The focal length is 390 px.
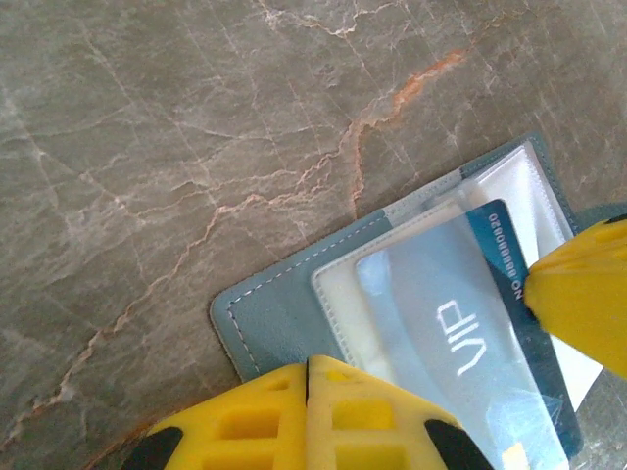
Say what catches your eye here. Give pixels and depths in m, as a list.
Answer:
- holder (278, 313): 0.096 m
- worktop (148, 148): 0.089 m

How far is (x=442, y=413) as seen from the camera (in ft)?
0.21

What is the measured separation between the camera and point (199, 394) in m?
0.09

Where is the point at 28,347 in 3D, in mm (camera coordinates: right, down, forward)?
(-52, 21, 71)

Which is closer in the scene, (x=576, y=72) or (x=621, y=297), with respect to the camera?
(x=621, y=297)

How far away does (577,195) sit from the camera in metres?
0.19

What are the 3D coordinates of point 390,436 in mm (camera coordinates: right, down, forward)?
(12, 31, 58)

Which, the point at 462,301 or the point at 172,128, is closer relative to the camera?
the point at 172,128

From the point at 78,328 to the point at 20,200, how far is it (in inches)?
1.09

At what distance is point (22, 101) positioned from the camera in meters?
0.08

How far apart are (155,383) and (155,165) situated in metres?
0.05

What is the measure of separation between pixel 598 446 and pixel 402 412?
152 mm

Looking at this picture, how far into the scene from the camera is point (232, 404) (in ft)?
0.23

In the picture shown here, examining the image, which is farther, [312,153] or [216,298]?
[312,153]

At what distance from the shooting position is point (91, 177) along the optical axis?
0.08m

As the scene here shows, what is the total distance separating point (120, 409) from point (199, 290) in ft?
0.09

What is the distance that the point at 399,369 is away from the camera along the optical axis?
107 mm

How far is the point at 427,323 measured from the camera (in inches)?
4.38
